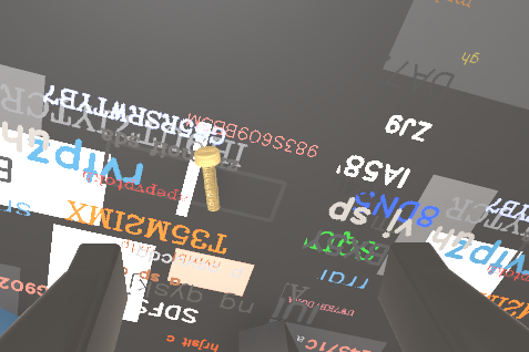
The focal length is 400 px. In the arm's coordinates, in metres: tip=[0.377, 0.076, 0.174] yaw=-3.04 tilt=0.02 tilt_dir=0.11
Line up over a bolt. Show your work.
Bolt: at (207, 162)
Going straight down, the gripper lands at: (239, 78)
Error right in the image ~ -0.018 m
Error up in the image ~ -0.045 m
Image right, in the arm's axes = (cos(yaw), sin(yaw)) = (cos(-3.04), sin(-3.04)) = (-0.995, -0.101)
Image up, in the arm's axes = (-sin(yaw), cos(yaw)) = (0.101, -0.995)
Move = error right * image right + error up * image up = -0.018 * (-0.995, -0.101) + (-0.045) * (0.101, -0.995) = (0.013, 0.047) m
Goal = tip + move = (0.377, 0.076) + (0.013, 0.047) = (0.390, 0.123) m
Distance to move = sqrt(0.013**2 + 0.047**2) = 0.049 m
Lined up before the move (within 0.02 m)? 0.049 >= 0.02, so no
